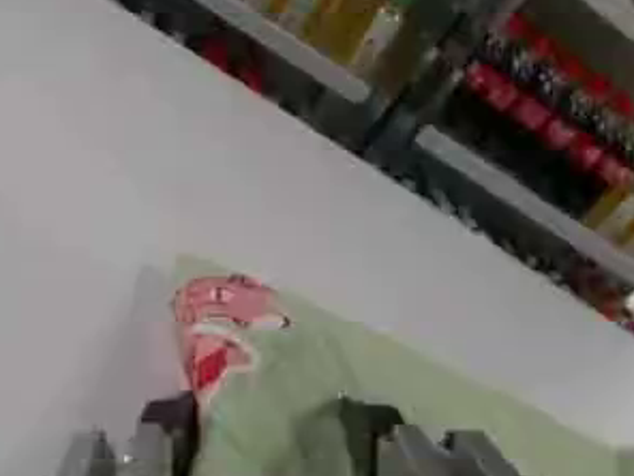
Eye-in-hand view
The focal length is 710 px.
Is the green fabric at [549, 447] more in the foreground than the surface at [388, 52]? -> Yes.
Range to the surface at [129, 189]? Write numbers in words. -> Thirty-two centimetres.
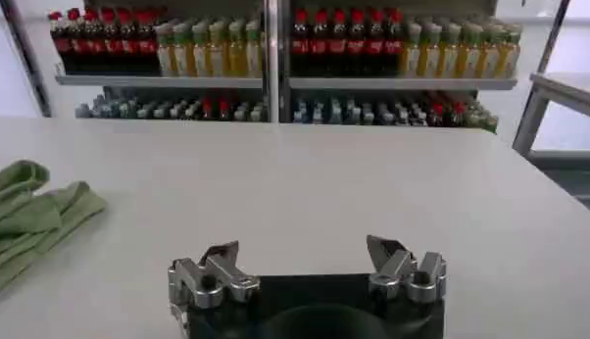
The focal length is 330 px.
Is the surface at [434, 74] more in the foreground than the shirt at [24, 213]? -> No.
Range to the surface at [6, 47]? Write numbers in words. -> One hundred ninety-six centimetres.
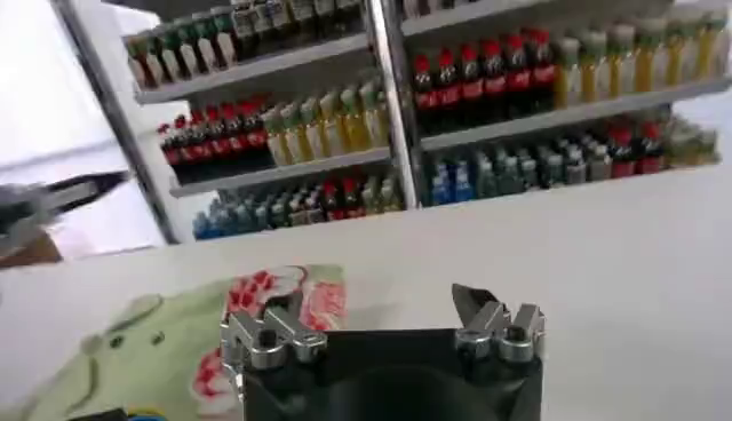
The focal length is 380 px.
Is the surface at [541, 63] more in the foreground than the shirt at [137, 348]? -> No.
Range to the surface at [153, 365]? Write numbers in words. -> Forty centimetres.
